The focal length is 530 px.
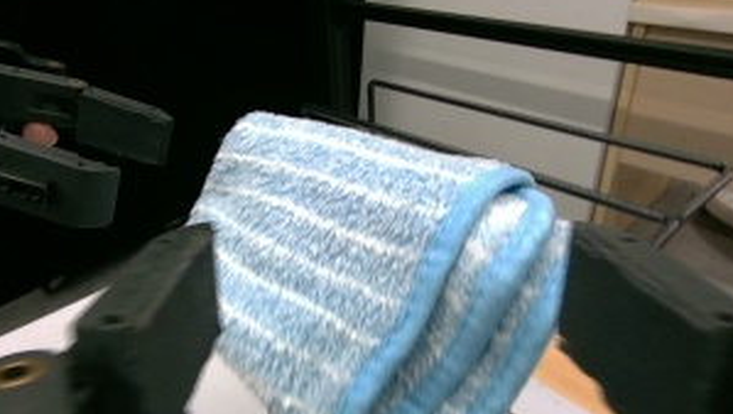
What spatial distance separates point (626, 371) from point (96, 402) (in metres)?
0.08

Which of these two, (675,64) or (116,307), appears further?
(675,64)

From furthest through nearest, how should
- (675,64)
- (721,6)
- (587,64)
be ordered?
(587,64)
(721,6)
(675,64)

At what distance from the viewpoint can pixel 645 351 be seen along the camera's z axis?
0.257 feet

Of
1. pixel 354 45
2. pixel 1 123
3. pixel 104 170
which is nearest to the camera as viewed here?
pixel 104 170

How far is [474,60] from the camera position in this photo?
1.55m

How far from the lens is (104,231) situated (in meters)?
1.58

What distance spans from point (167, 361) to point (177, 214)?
66.77 inches

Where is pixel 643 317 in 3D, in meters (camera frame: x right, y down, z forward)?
(0.040, 0.016, 0.078)

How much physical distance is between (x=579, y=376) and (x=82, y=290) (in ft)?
4.92

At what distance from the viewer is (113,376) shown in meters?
0.07

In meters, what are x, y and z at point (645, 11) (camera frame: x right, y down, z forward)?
(0.608, -0.428, 1.195)

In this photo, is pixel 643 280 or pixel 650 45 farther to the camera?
pixel 650 45

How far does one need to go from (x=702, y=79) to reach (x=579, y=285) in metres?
1.36

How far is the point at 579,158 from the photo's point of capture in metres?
1.45

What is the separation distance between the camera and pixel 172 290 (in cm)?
7.6

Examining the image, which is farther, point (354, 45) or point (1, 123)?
point (354, 45)

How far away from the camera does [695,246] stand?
162.2cm

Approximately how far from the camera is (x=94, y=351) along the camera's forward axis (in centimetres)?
6.5

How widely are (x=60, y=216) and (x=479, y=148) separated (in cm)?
155.2

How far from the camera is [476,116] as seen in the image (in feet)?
5.29

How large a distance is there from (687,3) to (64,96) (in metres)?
1.28

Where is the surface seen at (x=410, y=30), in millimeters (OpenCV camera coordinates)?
(133, -541, 1655)
